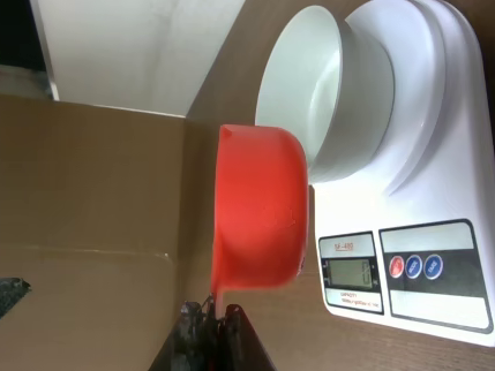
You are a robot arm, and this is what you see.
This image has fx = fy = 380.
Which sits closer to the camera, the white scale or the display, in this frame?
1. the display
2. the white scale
2
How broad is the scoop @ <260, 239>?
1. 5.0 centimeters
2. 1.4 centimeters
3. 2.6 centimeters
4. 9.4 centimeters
3
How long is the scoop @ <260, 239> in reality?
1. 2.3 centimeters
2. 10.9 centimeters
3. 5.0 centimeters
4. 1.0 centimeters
3
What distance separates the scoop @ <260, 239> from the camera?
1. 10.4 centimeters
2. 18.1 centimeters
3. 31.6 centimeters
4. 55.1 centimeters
1
